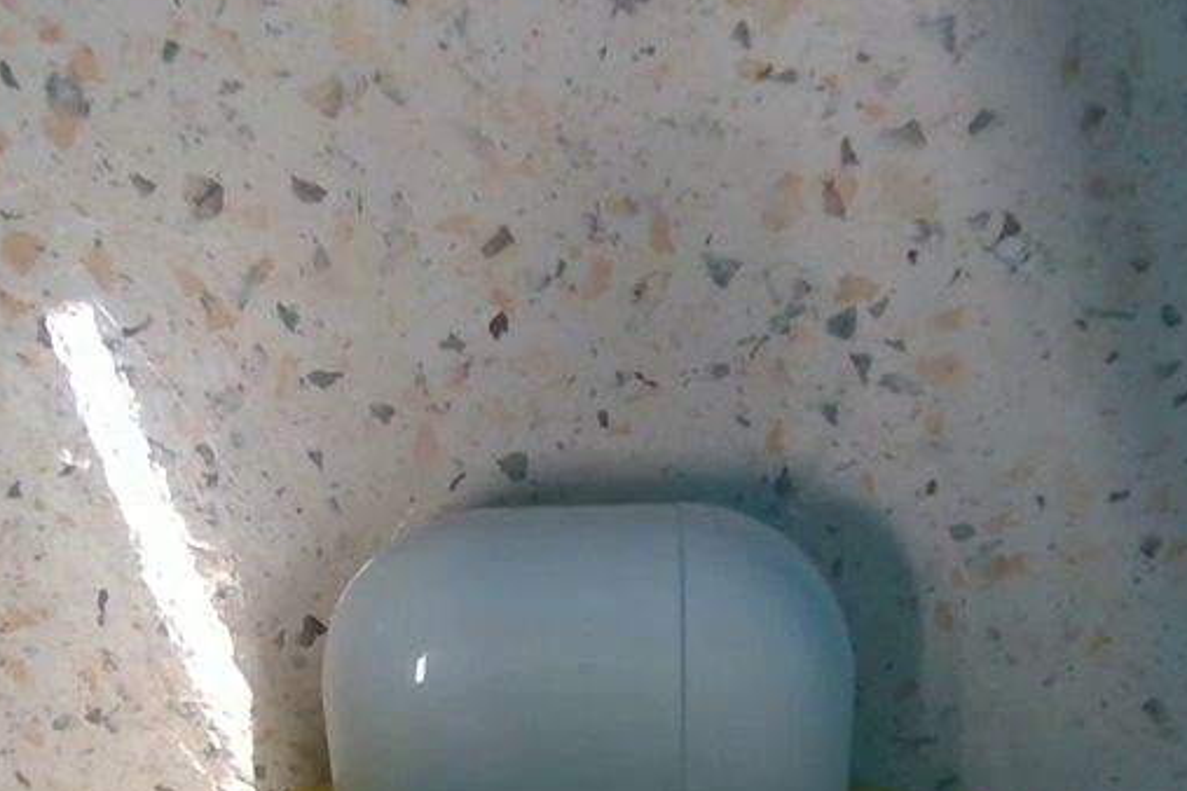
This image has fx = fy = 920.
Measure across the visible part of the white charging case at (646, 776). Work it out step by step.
Physical span ≈ 4.3 cm
Edges: (333, 776), (848, 776)
Span in pixels = 848 - 333 = 515 px
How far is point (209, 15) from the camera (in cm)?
7.7
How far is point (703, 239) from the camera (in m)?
0.080
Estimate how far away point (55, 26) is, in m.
0.078
